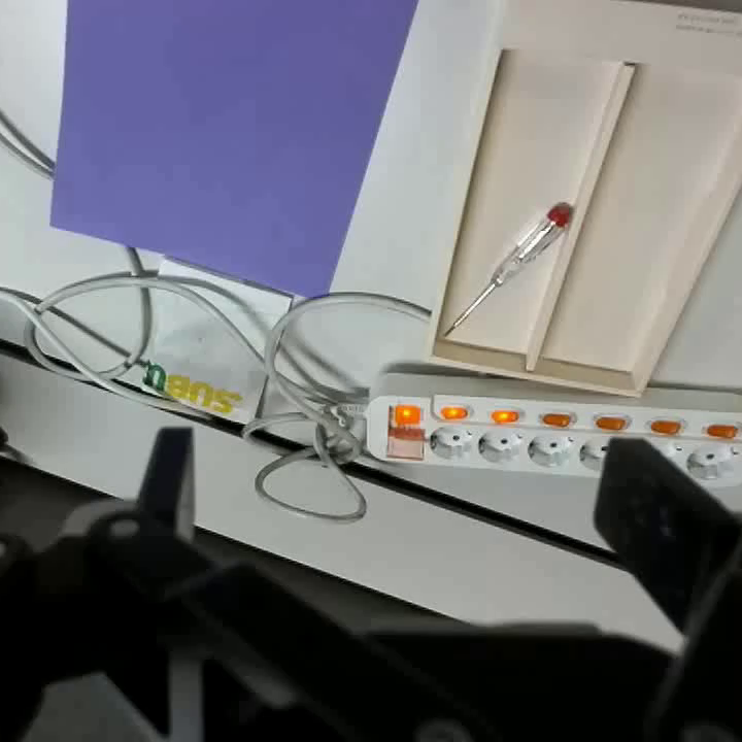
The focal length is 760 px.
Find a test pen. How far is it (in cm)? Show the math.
Location: (550, 225)
Opposite edges: (444, 333), (570, 207)
Apparent size = √((570 − 444)² + (333 − 207)²) = 178 px
Real size ≈ 14.1 cm
Depth = focal length × real size / apparent size = 760 × 14.1 / 178 = 60.2 cm
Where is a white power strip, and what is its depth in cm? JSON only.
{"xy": [445, 420], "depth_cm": 66.2}
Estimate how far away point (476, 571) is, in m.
0.81
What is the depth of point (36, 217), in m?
0.70
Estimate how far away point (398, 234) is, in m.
0.63
